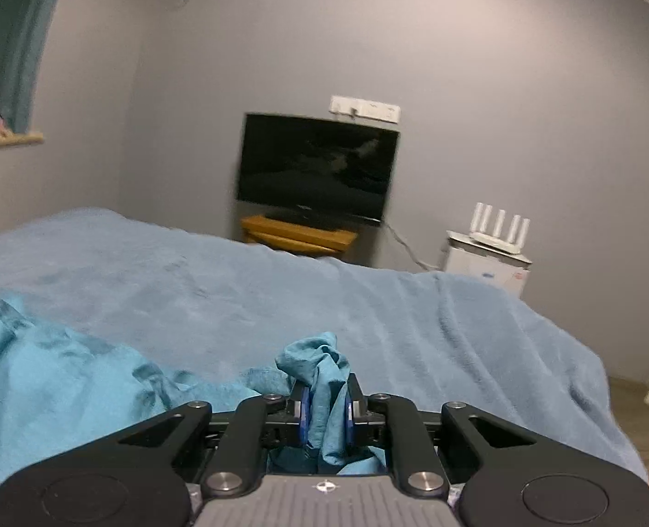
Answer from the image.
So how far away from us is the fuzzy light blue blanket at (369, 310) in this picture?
65 centimeters.
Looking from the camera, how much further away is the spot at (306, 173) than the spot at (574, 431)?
149 centimeters.
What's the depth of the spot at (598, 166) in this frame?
151 centimeters.
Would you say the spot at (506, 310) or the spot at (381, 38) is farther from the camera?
The spot at (381, 38).
